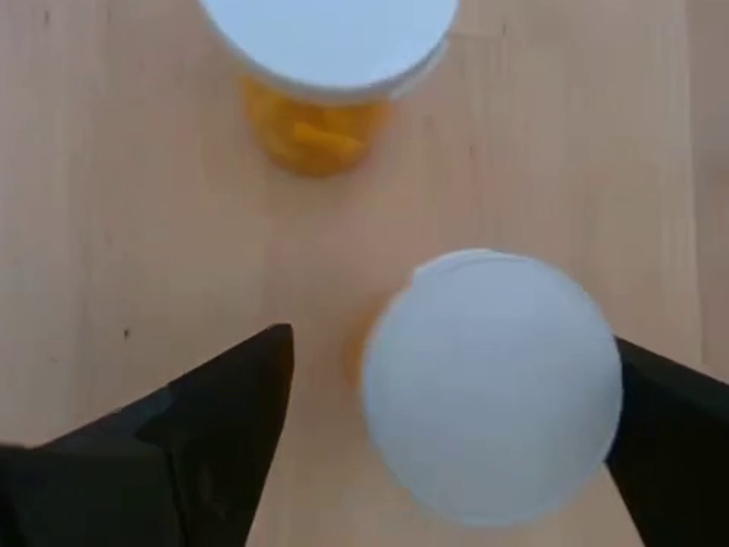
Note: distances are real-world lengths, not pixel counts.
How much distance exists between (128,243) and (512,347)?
104 millimetres

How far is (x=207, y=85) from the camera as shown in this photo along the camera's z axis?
0.457 feet

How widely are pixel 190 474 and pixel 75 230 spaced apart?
92mm

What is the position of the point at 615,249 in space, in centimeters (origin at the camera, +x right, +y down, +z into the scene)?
(7.9, -0.7, 15.0)

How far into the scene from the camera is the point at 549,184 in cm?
15.0

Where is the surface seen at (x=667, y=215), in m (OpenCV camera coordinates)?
(0.098, -0.019, 0.155)

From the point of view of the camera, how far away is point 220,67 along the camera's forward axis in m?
0.141

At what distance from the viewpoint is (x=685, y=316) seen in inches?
5.94

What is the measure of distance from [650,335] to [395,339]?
0.113 m

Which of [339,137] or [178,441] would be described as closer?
[178,441]

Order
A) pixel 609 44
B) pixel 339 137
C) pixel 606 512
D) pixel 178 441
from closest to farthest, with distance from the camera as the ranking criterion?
pixel 178 441
pixel 339 137
pixel 606 512
pixel 609 44

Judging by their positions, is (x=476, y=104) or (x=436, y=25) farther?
(x=476, y=104)

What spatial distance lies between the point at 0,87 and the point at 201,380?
10.7 cm

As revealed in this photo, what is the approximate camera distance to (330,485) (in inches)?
5.14

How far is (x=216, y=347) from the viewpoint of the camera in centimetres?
13.1

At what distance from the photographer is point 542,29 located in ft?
0.514

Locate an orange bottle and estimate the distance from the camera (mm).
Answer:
(488, 386), 72 mm

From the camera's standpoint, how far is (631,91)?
15.9 cm
